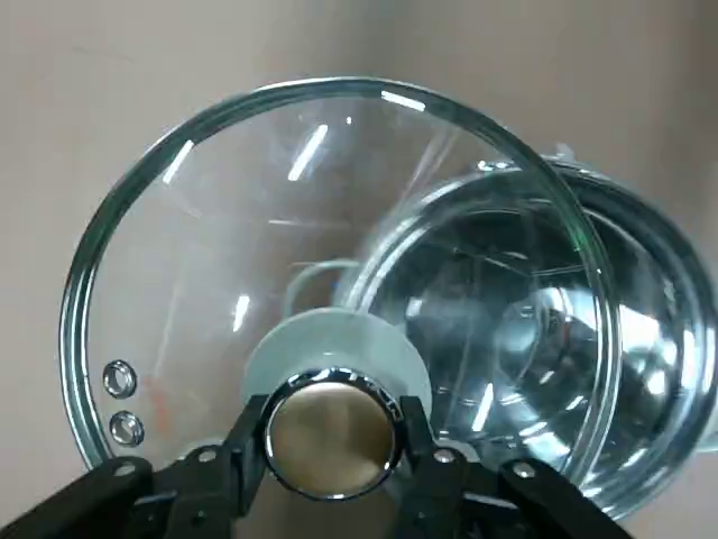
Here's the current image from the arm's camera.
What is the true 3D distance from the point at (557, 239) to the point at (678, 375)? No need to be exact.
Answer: ~121 mm.
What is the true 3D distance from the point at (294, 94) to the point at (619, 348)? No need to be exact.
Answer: ~172 mm.
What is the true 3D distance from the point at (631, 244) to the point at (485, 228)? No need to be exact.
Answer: ~98 mm.
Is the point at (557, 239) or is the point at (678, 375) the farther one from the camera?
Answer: The point at (678, 375).
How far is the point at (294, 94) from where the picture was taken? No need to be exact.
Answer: ~176 mm.
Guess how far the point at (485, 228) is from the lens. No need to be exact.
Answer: ~212 mm.
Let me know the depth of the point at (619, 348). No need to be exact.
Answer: ~182 mm.
